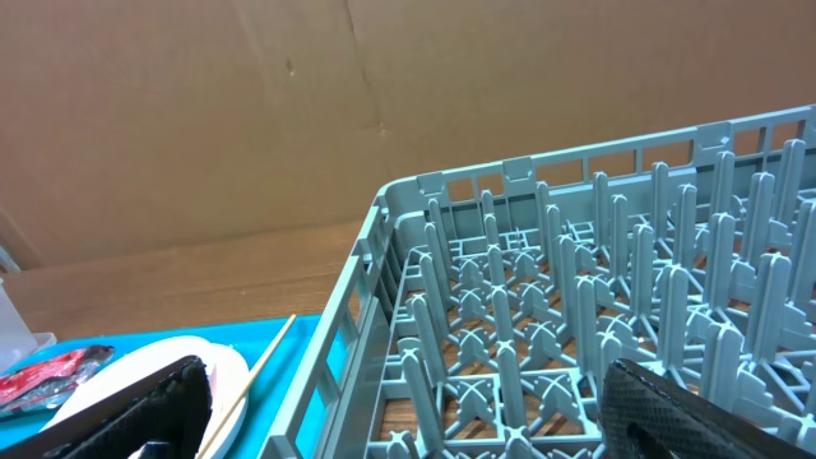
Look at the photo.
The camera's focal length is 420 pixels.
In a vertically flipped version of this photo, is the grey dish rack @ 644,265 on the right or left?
Right.
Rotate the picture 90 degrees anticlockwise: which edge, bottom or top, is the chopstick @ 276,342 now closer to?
Bottom.
